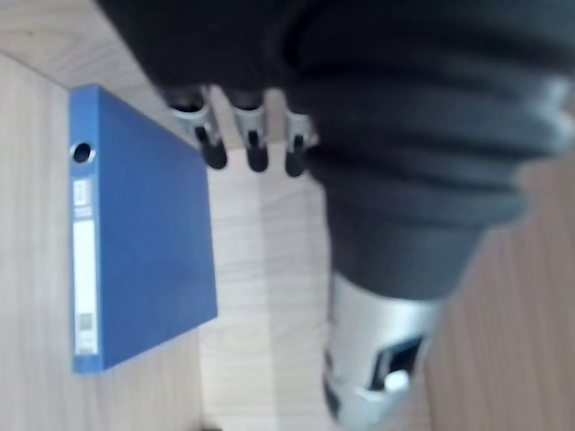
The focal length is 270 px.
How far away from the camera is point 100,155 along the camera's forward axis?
28.1cm

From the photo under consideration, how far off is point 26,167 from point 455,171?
1.142ft

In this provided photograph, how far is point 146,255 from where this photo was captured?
0.33 metres

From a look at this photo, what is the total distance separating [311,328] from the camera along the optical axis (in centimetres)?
42.1

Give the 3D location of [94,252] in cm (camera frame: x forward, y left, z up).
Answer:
(26.9, 19.7, -3.1)

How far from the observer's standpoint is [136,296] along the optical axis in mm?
307

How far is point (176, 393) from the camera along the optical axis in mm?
409

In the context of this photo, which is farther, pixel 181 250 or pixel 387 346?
pixel 181 250

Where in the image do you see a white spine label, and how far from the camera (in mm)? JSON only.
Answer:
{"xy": [84, 278], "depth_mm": 267}

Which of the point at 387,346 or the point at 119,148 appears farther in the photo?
the point at 119,148

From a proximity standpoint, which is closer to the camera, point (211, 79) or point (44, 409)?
point (211, 79)

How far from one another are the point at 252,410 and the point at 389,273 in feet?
1.56

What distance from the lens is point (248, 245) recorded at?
1.490 ft

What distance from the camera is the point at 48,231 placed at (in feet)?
0.87

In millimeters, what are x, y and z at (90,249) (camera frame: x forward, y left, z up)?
(270, 202, -28)

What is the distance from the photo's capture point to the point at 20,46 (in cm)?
21.6

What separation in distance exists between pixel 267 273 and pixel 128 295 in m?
0.20

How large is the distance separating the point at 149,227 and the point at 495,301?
0.36 m
